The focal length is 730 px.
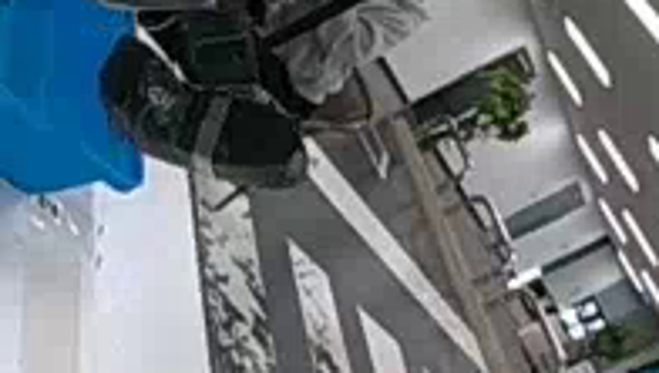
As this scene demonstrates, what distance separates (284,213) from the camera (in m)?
3.752

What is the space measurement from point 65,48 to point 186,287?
243 millimetres

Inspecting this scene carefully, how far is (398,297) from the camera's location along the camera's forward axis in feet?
16.477

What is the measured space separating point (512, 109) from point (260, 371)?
22.578 feet

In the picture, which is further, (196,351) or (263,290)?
(263,290)

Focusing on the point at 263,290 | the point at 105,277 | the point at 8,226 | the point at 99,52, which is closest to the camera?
the point at 8,226

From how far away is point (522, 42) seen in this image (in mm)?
8987

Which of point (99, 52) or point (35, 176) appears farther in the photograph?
point (99, 52)

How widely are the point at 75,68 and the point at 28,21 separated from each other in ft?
0.215

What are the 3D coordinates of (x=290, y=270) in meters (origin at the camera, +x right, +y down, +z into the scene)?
(-0.159, 0.385, 3.429)

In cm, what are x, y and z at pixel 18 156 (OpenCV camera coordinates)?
(-20.6, -2.0, 55.1)

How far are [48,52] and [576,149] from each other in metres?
8.871

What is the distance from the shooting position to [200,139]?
11.37 inches

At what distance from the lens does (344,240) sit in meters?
4.548

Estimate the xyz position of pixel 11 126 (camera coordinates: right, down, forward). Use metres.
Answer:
(-0.201, -0.039, 0.527)

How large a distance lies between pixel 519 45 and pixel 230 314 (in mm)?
7295

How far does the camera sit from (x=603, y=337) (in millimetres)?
8889

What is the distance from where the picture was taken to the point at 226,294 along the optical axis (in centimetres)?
269.4

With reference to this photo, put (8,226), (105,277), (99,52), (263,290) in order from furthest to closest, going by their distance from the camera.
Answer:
(263,290) > (99,52) > (105,277) > (8,226)

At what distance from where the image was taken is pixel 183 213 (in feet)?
2.663

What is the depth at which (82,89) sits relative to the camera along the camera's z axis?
0.679m

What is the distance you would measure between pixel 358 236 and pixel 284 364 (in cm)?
215.5

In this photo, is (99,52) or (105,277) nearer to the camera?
(105,277)
